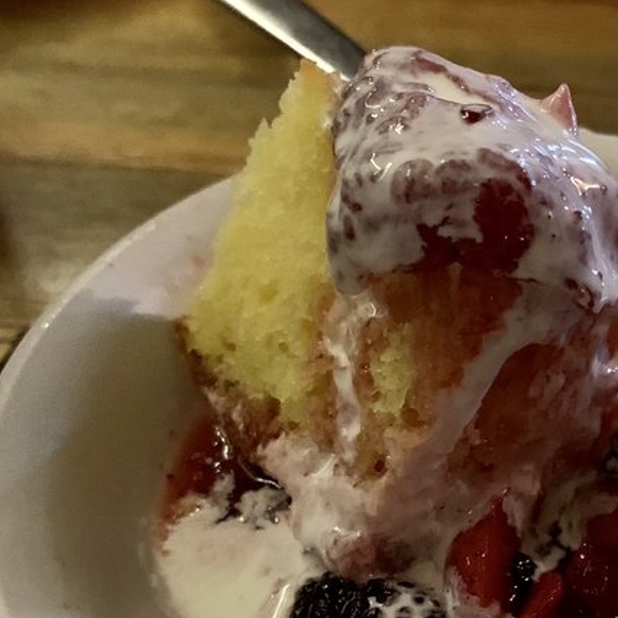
(1) Using depth, how far is the spot at [89, 447] from the spot at [463, 505]? No need to be exact.
Solution: about 2 inches
(2) Between the spot at [556, 510] and the spot at [417, 83], how far is it? No need to be exact.
Solution: about 2 inches
(3) Distance of the slice of yellow cake at pixel [421, 304] from the lens? No need to be exact.
Solution: about 8 inches
(4) How far does the spot at [463, 505] lie from the point of view of this shot? No need to be exact.
Solution: about 8 inches
(5) Depth to the spot at [556, 510], please. No need to be exact.
Solution: about 9 inches
